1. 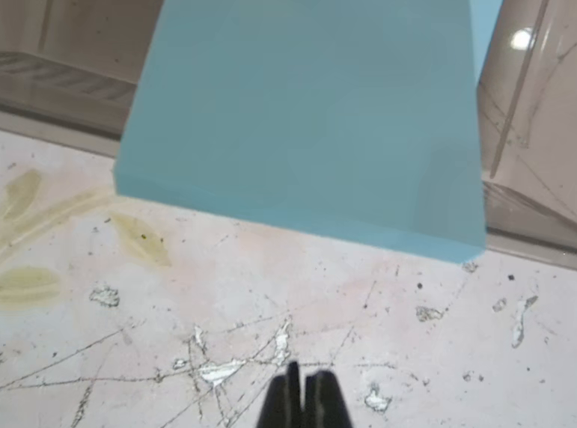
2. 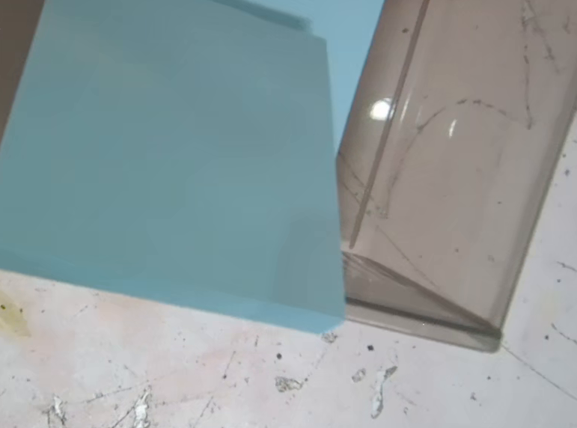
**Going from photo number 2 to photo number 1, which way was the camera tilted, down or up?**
Down

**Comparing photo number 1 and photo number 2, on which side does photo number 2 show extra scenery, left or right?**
Right

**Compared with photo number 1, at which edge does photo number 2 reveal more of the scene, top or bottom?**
Top

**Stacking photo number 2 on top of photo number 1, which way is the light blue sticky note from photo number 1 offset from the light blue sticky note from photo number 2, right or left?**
Right

